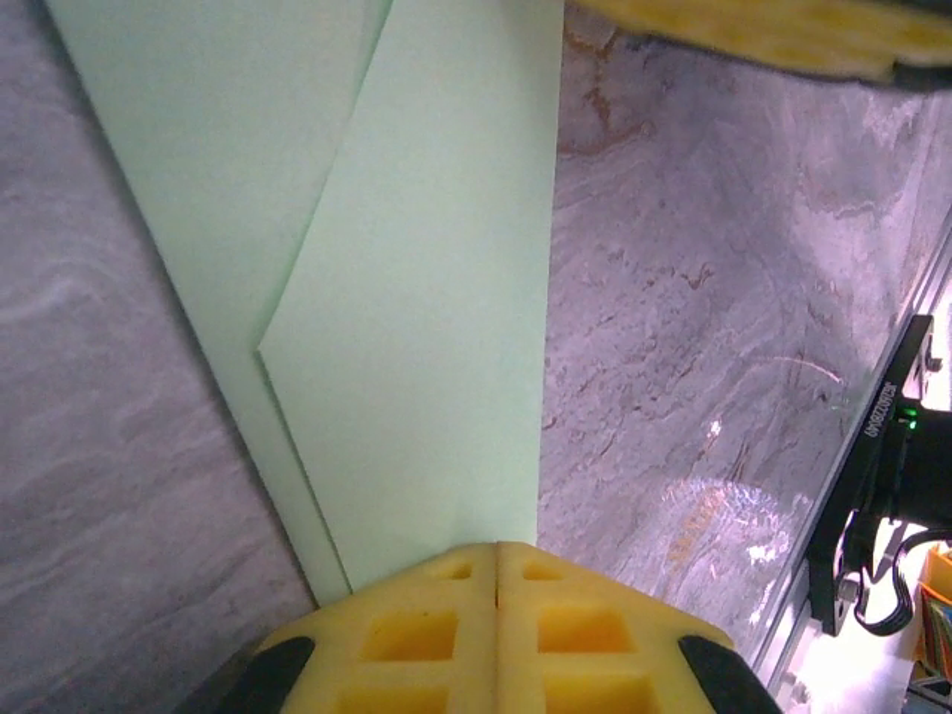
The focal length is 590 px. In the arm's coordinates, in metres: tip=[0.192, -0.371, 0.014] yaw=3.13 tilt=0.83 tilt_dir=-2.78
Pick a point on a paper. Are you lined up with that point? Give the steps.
Paper: at (424, 298)
Spot straight below the gripper: (477, 569)
Offset right in the image ≈ -0.012 m
Offset up in the image ≈ 0.045 m
Image right, in the arm's axes = (cos(yaw), sin(yaw)) = (cos(3.13), sin(3.13)) = (-1.000, 0.012)
Image up, in the arm's axes = (-sin(yaw), cos(yaw)) = (-0.012, -1.000)
Move = offset right × image right + offset up × image up = -0.012 × (-1.000, 0.012) + 0.045 × (-0.012, -1.000) = (0.011, -0.045) m
New position = tip + move = (0.192, -0.371) + (0.011, -0.045) = (0.203, -0.416) m
Distance to move = √(0.011² + (-0.045)²) = 0.046 m
Lined up (within 0.02 m)? 0.046 ≥ 0.02, so no
